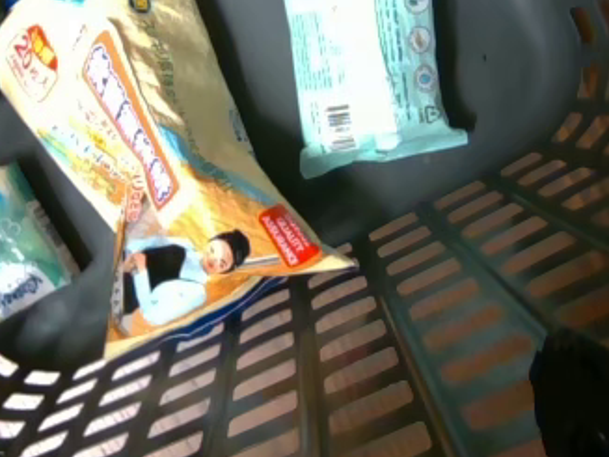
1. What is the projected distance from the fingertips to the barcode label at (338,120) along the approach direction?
Looks like 21.0cm.
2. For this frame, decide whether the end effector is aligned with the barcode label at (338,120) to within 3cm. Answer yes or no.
no
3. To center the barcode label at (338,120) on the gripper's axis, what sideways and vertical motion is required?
Shift 5.1cm to the right and 4.9cm down.
